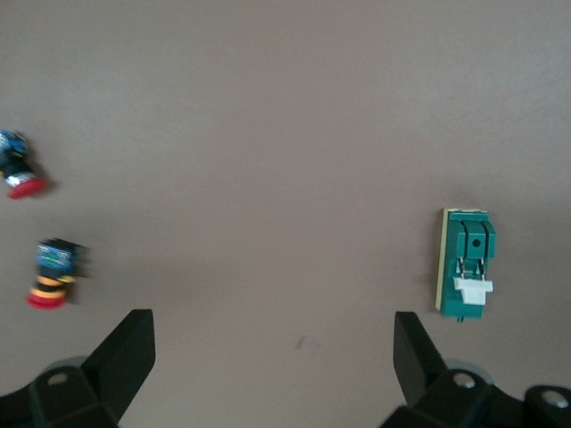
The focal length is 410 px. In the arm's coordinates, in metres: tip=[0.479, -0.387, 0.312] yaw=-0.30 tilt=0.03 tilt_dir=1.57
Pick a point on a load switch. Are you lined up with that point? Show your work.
Load switch: pixel (465, 264)
Where the gripper would land: (293, 216)
Error right in the image ≈ 0.188 m
Error up in the image ≈ -0.049 m
Image right, in the arm's axes = (cos(yaw), sin(yaw)) = (cos(-0.30), sin(-0.30)) = (0.955, -0.296)
Image up, in the arm's axes = (-sin(yaw), cos(yaw)) = (0.296, 0.955)
Move = error right * image right + error up * image up = 0.188 * (0.955, -0.296) + (-0.049) * (0.296, 0.955) = (0.165, -0.102) m
Goal = tip + move = (0.479, -0.387) + (0.165, -0.102) = (0.644, -0.489) m
Length of the move = sqrt(0.165^2 + (-0.102)^2) = 0.194 m
Lined up (within 0.02 m)? 0.194 >= 0.02, so no
